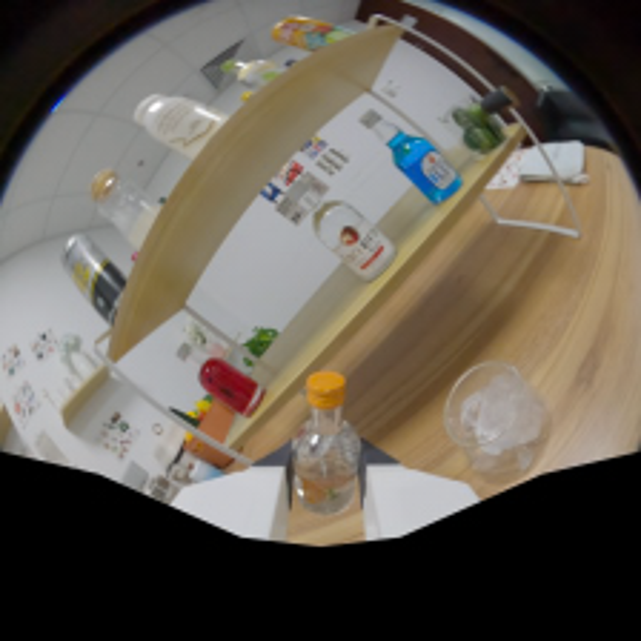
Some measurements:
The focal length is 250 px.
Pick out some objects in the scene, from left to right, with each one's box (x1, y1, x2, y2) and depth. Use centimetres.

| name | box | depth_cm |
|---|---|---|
| orange box | [183, 401, 235, 469] | 66.6 |
| red bottle | [200, 358, 266, 418] | 22.3 |
| white bottle | [312, 200, 395, 280] | 17.4 |
| blue bottle | [361, 112, 464, 203] | 15.4 |
| clear glass with ice | [444, 361, 549, 475] | 13.5 |

